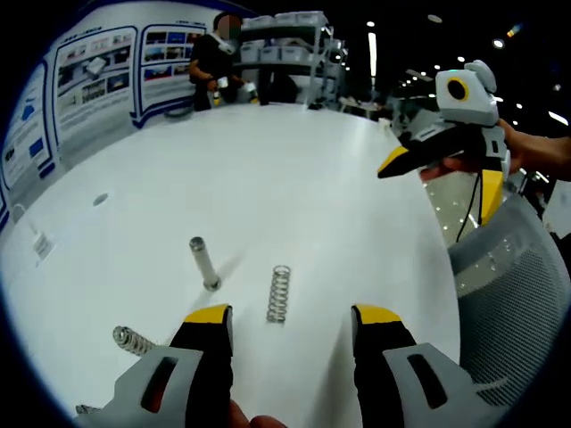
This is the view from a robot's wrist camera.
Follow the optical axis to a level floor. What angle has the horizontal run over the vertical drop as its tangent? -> 51°.
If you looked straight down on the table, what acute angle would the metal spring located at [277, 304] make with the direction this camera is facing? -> 1°.
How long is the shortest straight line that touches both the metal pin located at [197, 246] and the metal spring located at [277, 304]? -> 46 millimetres.
